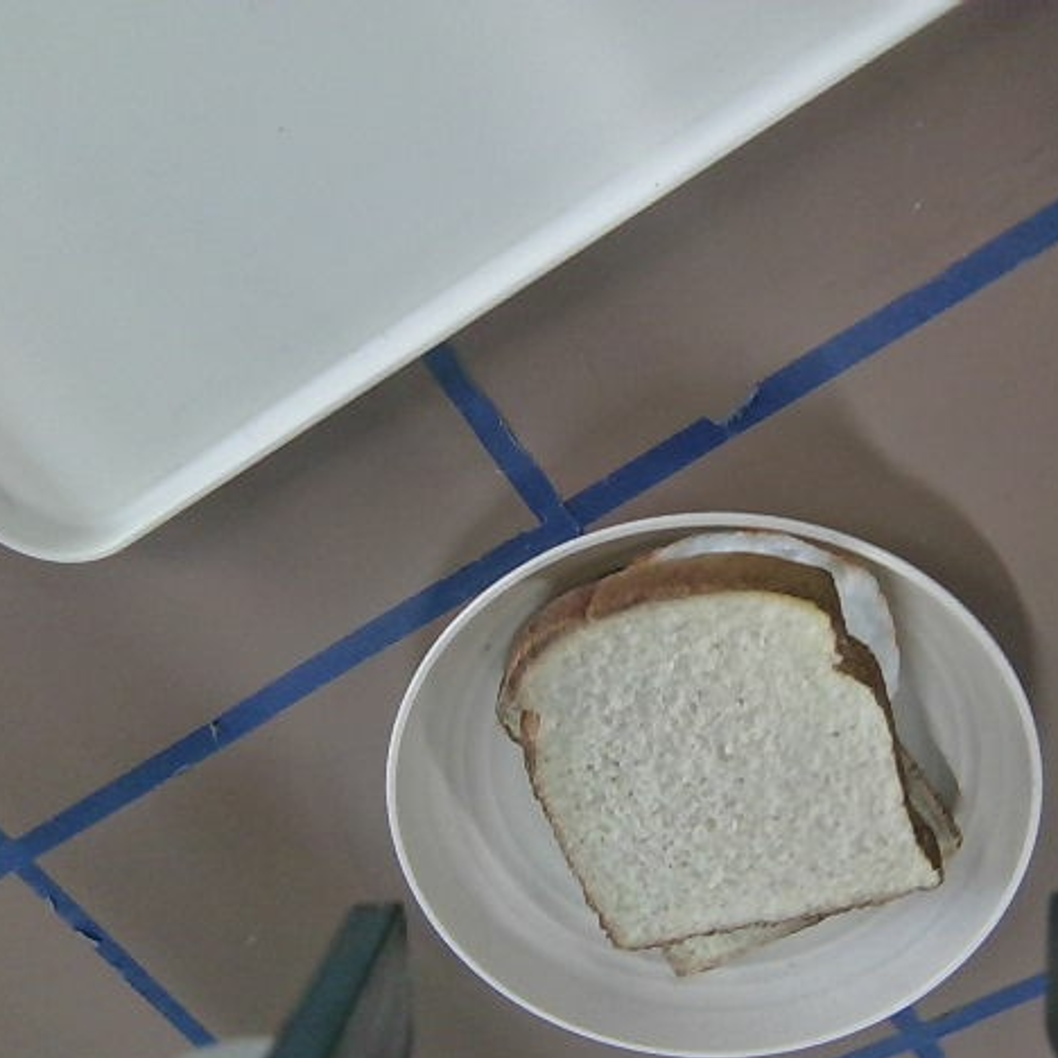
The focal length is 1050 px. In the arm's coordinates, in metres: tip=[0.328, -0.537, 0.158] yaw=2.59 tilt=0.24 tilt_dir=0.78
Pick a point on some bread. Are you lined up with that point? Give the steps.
Bread: at (695, 706)
Spot straight below the gripper: (713, 614)
Gap right in the image ~ -0.005 m
Gap up in the image ~ -0.029 m
Image right, in the arm's axes = (cos(yaw), sin(yaw)) = (cos(2.59), sin(2.59)) = (-0.852, 0.524)
Image up, in the arm's axes = (-sin(yaw), cos(yaw)) = (-0.524, -0.852)
Move = gap right * image right + gap up * image up = -0.005 * (-0.852, 0.524) + (-0.029) * (-0.524, -0.852) = (0.019, 0.022) m
New position = tip + move = (0.328, -0.537) + (0.019, 0.022) = (0.347, -0.515) m
Length of the move = sqrt(0.019**2 + 0.022**2) = 0.029 m
Lined up (within 0.02 m)? 0.029 >= 0.02, so no
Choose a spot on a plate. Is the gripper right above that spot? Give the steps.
Plate: at (484, 869)
Spot straight below the gripper: (713, 614)
Gap right in the image ~ -0.076 m
Gap up in the image ~ -0.113 m
Image right, in the arm's axes = (cos(yaw), sin(yaw)) = (cos(2.59), sin(2.59)) = (-0.852, 0.524)
Image up, in the arm's axes = (-sin(yaw), cos(yaw)) = (-0.524, -0.852)
Move = gap right * image right + gap up * image up = -0.076 * (-0.852, 0.524) + (-0.113) * (-0.524, -0.852) = (0.124, 0.056) m
New position = tip + move = (0.328, -0.537) + (0.124, 0.056) = (0.452, -0.481) m
Length of the move = sqrt(0.124**2 + 0.056**2) = 0.136 m
Lined up (within 0.02 m)? 0.136 >= 0.02, so no
